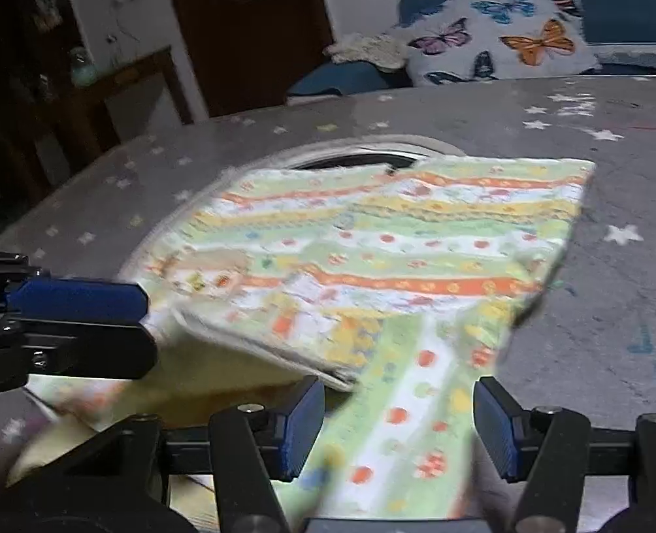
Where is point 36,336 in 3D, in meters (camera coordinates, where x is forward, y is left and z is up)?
(0.130, 0.091, -0.021)

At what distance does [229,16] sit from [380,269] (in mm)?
2533

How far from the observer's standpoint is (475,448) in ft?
0.587

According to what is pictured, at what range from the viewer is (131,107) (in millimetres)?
2806

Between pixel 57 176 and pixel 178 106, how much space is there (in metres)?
2.209

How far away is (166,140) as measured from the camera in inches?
31.81

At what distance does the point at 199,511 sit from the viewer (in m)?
0.181

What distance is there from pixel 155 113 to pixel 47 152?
203.1 centimetres

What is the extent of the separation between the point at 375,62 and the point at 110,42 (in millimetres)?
1951

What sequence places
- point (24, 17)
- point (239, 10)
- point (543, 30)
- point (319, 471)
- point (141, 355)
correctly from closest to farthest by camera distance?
1. point (141, 355)
2. point (319, 471)
3. point (543, 30)
4. point (239, 10)
5. point (24, 17)

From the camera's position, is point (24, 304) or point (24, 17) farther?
point (24, 17)

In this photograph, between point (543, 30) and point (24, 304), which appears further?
point (543, 30)

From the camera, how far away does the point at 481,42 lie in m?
1.428

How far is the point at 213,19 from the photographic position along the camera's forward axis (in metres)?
2.409

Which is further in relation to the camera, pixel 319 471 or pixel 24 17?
pixel 24 17

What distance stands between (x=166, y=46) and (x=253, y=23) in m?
0.539

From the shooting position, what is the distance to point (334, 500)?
0.576ft

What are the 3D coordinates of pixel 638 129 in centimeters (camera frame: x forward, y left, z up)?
(37.6, -28.8, 13.2)

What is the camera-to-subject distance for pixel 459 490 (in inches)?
6.51

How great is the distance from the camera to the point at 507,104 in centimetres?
50.1

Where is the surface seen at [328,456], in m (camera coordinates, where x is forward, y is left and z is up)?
(0.194, 0.001, -0.080)

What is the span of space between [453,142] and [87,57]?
2.928 m

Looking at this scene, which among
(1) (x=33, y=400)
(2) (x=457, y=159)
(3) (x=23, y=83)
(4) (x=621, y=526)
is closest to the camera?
(4) (x=621, y=526)
